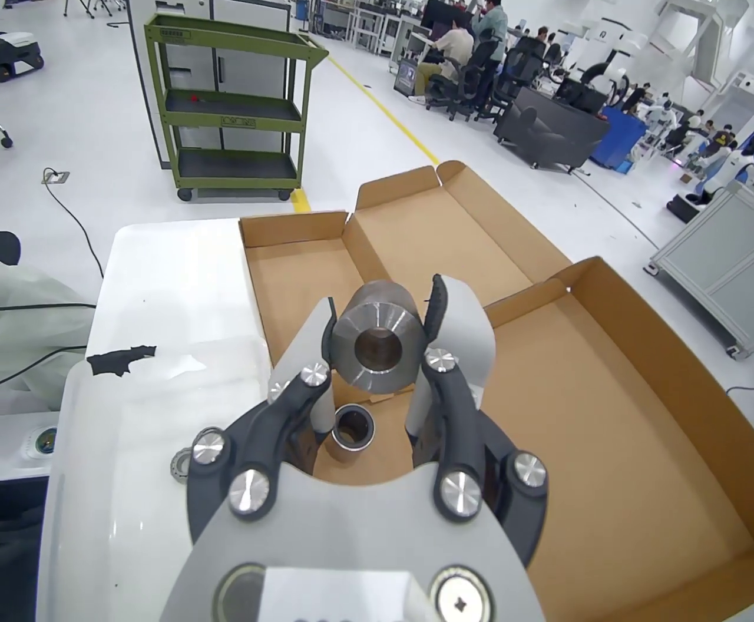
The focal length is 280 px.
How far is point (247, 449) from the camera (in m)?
0.07
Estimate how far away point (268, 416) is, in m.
0.08
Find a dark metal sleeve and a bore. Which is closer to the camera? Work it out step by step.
Dark metal sleeve: at (353, 435), depth ≈ 32.8 cm
Bore: at (377, 346), depth ≈ 11.5 cm
Compare the depths: 11.5 < 32.8
Closer to the camera: bore
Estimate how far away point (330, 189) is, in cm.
172.5
